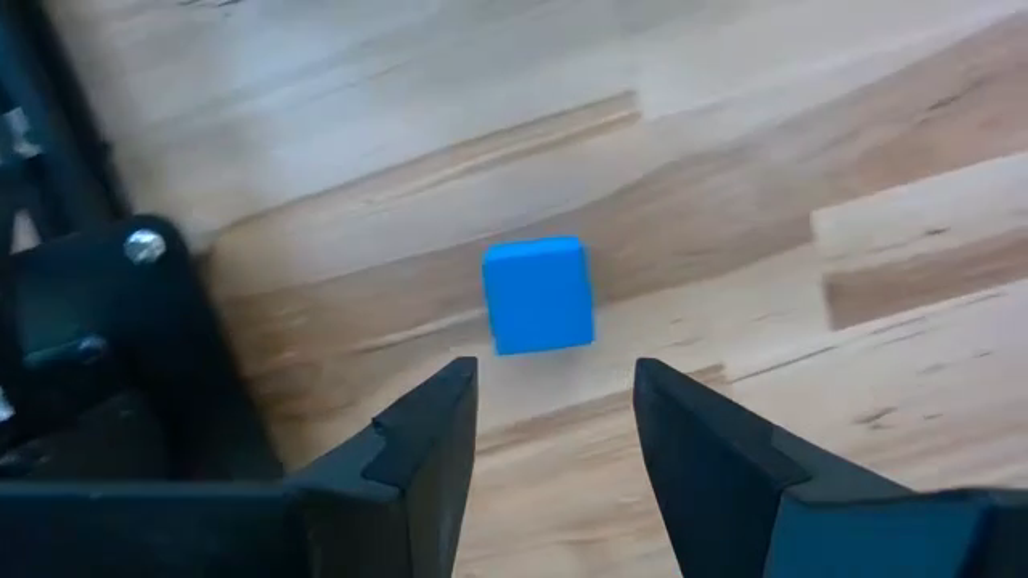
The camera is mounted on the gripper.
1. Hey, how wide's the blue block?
3.0 cm
